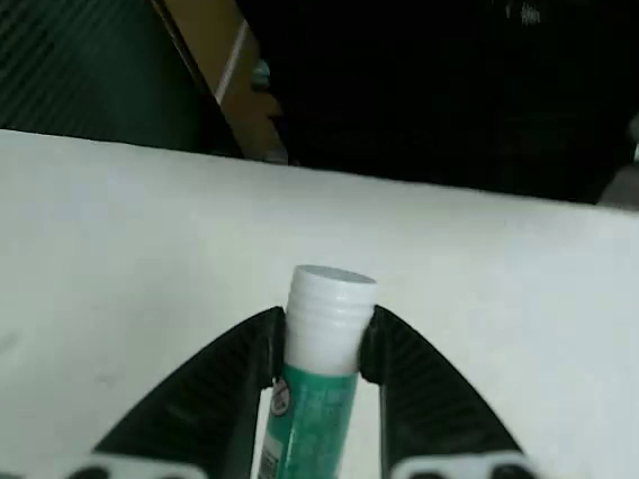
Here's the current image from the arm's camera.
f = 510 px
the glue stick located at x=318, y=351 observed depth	13.0 cm
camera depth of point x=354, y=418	35.0 cm
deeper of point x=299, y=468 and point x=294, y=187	Point x=294, y=187
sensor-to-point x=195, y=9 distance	112.9 cm
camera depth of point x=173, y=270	43.1 cm
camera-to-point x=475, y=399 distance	9.9 cm
